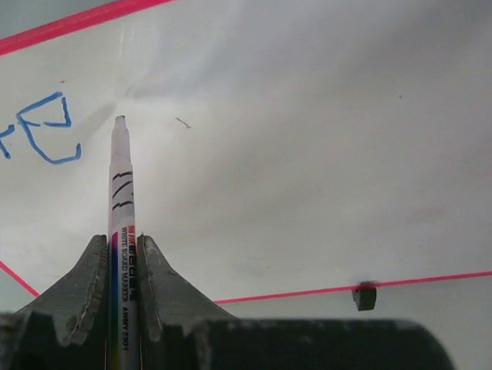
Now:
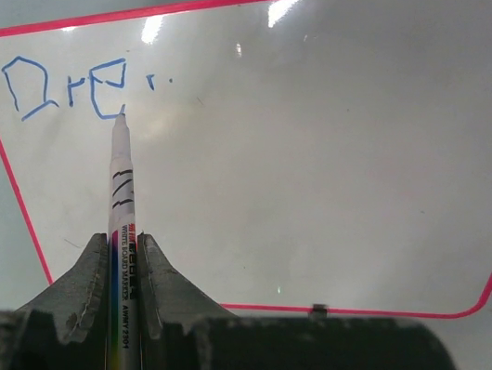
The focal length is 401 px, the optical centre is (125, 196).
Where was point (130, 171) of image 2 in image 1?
moved
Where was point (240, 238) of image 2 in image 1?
hidden
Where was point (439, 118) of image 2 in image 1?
out of view
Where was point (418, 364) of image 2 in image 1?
on the gripper
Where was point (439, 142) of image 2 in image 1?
out of view
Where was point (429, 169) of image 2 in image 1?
out of view
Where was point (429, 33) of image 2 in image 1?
out of view
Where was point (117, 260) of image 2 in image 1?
on the gripper
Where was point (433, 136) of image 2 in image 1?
out of view
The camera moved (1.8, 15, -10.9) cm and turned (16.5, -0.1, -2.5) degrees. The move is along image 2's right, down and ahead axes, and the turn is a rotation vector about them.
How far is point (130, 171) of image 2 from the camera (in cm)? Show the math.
Match in image 1: it moved, so can't triangulate
Depth ~ 16.5 cm
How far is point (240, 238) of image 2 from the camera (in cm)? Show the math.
Match in image 1: hidden, so can't triangulate
Depth ~ 36.6 cm
